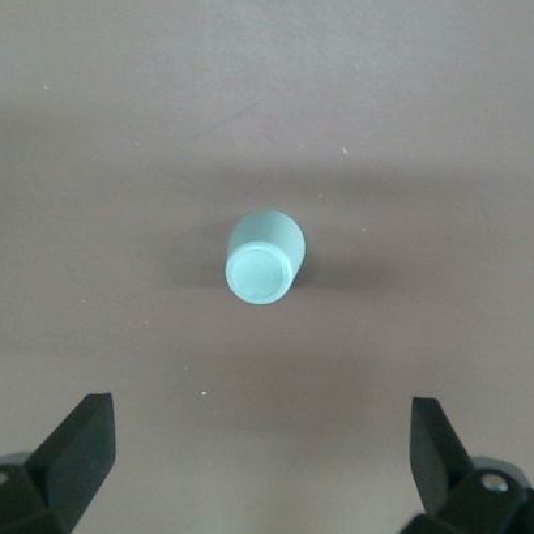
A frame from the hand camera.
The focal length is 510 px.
Operator: Q: how far are the fingertips from the light blue tapered cup? Use a full sentence.
Robot: From the end effector fingertips to the light blue tapered cup it is 10 inches.
